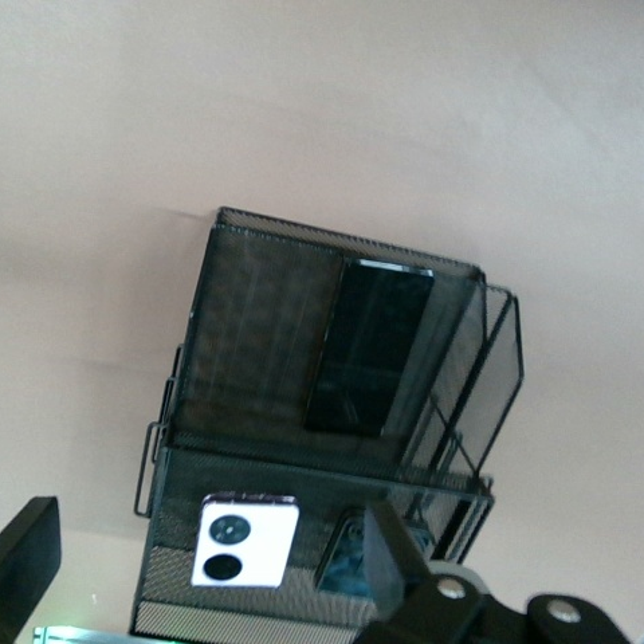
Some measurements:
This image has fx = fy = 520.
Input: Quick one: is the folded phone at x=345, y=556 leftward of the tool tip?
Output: no
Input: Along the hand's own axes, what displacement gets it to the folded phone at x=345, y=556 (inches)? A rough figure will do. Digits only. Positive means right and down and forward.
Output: [4, 6, 10]
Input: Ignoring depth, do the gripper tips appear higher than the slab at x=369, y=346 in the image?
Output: no
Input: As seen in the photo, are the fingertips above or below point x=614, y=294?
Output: below
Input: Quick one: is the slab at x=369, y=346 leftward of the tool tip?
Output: no
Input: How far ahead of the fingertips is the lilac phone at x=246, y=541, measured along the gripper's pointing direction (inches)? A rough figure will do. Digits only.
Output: 9
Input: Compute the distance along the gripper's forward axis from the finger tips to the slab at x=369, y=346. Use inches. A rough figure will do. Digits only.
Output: 12
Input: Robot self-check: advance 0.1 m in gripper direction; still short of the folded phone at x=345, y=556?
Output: yes
